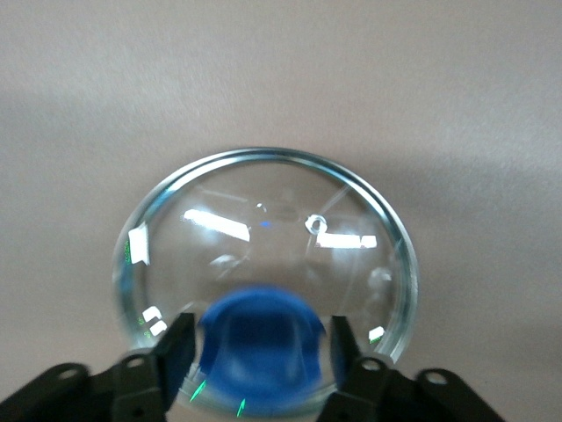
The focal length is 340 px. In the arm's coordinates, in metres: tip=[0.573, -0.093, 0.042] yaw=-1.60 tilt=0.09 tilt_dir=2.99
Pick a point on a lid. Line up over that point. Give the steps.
Lid: at (263, 280)
Spot straight below the gripper: (262, 343)
Gap right in the image ≈ -0.001 m
Gap up in the image ≈ 0.014 m
Image right, in the arm's axes = (cos(yaw), sin(yaw)) = (cos(-1.60), sin(-1.60)) = (-0.029, -1.000)
Image up, in the arm's axes = (-sin(yaw), cos(yaw)) = (1.000, -0.029)
Move = gap right × image right + gap up × image up = -0.001 × (-0.029, -1.000) + 0.014 × (1.000, -0.029) = (0.014, 0.001) m
Goal = tip + move = (0.573, -0.093) + (0.014, 0.001) = (0.587, -0.092) m
Length of the move = √(0.014² + 0.001²) = 0.014 m
Lined up already (within 0.02 m)? 0.014 < 0.02, so yes
